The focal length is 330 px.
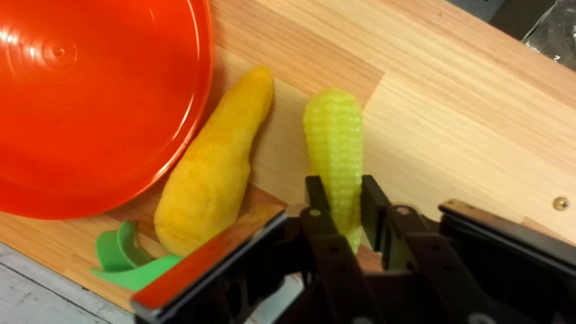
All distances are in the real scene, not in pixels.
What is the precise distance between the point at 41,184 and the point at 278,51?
15.9 cm

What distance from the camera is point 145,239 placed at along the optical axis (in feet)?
0.679

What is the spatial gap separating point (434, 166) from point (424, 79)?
0.050 m

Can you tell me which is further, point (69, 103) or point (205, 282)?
point (69, 103)

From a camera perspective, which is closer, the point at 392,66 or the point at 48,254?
the point at 392,66

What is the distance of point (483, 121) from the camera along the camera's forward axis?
187 mm

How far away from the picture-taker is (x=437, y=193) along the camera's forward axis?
0.194m

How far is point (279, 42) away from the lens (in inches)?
7.39

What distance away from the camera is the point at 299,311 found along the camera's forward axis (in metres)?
0.083

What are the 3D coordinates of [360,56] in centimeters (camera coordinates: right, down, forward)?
(4.0, -6.0, 18.6)

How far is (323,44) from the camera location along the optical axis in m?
0.186

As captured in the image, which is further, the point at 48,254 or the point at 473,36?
the point at 48,254

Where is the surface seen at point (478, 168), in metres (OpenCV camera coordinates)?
(0.109, 0.003, 0.191)

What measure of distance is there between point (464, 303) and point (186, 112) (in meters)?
0.163

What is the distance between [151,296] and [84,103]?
15.4 cm

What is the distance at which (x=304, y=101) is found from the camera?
19.1cm

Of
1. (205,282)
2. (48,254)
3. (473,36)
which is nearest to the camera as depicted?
(205,282)

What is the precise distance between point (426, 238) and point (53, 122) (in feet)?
0.688

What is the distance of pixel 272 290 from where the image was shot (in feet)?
0.396

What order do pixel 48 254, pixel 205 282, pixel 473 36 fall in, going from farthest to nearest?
pixel 48 254, pixel 473 36, pixel 205 282

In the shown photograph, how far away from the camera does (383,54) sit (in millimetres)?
185

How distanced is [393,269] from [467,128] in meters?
0.108

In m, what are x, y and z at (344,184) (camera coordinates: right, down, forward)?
(0.028, 0.010, 0.162)
